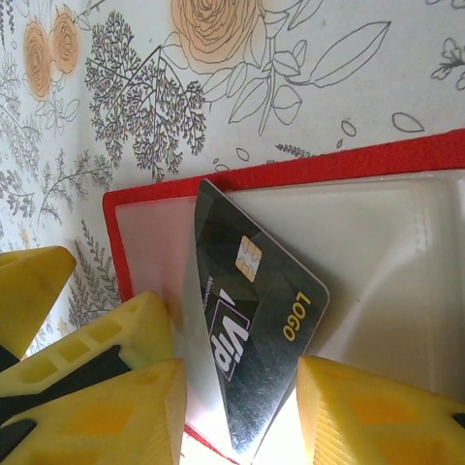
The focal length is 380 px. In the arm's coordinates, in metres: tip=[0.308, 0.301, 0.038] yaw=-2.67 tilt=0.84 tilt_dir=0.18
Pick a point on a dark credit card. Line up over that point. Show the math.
Dark credit card: pixel (249, 300)
Where the gripper would land: (285, 351)
Gap right in the picture: about -0.015 m
Gap up in the picture: about 0.011 m
Picture right, in the arm's axes = (cos(yaw), sin(yaw)) = (cos(-2.67), sin(-2.67)) = (-0.891, -0.454)
Picture up, in the arm's axes = (-sin(yaw), cos(yaw)) = (0.454, -0.891)
Move = gap right * picture right + gap up * picture up = -0.015 * (-0.891, -0.454) + 0.011 * (0.454, -0.891) = (0.018, -0.003) m
Target = tip + move = (0.308, 0.301) + (0.018, -0.003) = (0.326, 0.298) m
Distance to move = sqrt(0.018^2 + (-0.003)^2) = 0.018 m
Lined up before moving (within 0.02 m)? 0.018 < 0.02, so yes
